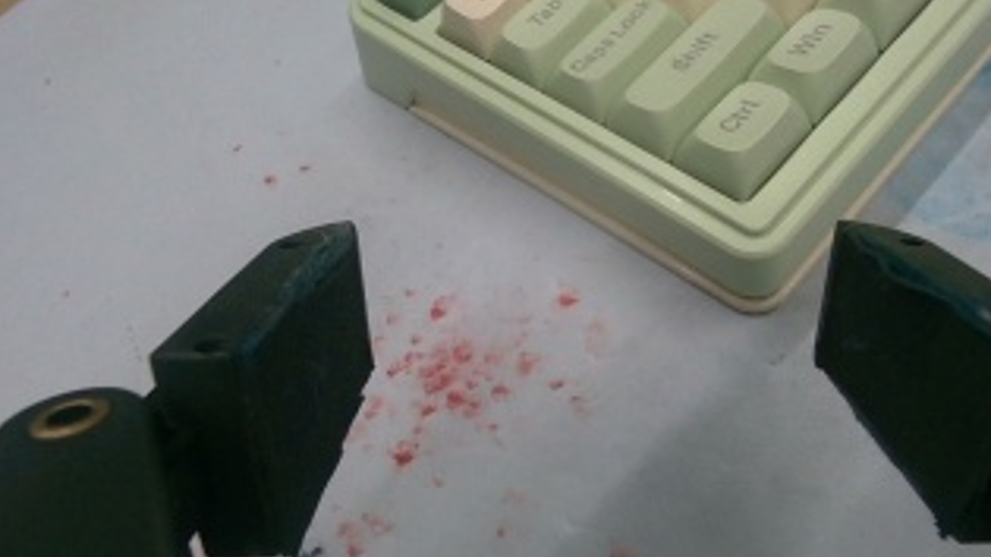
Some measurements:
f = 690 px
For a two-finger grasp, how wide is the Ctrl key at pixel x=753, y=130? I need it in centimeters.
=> It's about 2.2 cm across.
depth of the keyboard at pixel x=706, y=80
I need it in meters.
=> About 0.139 m from the camera.
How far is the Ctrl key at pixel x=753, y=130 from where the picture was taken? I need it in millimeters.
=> Roughly 130 mm from the viewpoint.
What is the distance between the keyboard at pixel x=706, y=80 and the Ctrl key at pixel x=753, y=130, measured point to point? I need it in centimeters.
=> Approximately 1.7 cm.
